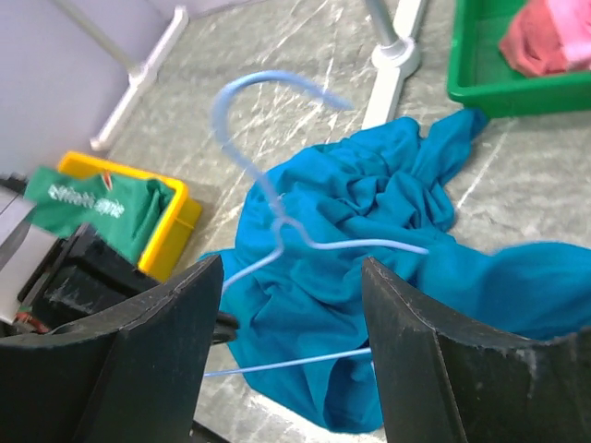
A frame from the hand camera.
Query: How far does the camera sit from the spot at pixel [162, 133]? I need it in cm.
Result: 69.2 cm
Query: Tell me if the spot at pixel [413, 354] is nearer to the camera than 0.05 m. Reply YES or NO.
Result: NO
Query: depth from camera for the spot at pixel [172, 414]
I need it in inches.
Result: 3.7 in
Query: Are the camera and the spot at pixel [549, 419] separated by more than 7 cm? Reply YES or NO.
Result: NO
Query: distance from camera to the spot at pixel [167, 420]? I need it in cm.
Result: 9.1 cm
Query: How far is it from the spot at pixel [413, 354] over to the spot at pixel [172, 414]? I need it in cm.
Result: 6.4 cm
